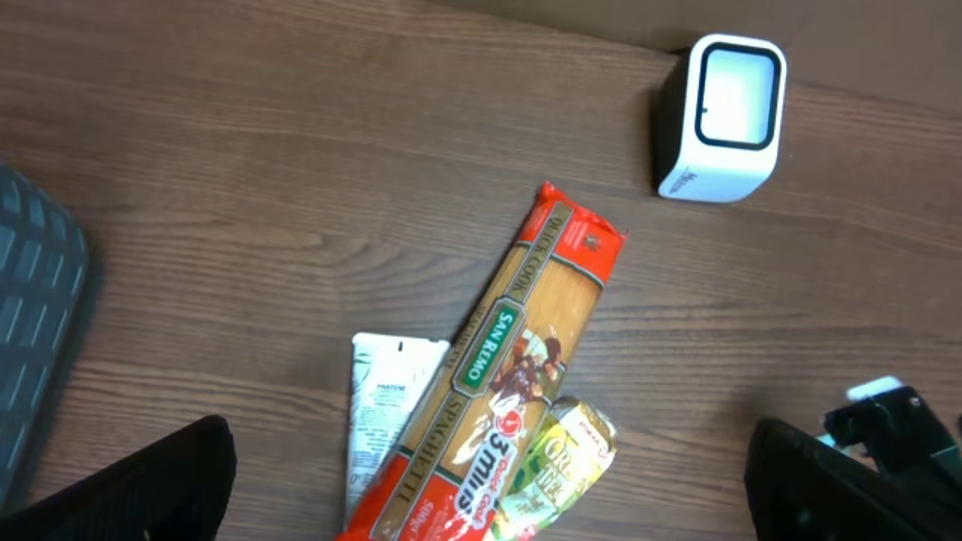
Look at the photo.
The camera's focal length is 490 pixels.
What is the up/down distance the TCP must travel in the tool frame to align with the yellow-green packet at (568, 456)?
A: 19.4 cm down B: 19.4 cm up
A: 19.4 cm down

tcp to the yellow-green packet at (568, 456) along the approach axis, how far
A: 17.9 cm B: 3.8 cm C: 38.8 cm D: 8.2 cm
A: 17.9 cm

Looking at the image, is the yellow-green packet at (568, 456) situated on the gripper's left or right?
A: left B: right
B: right

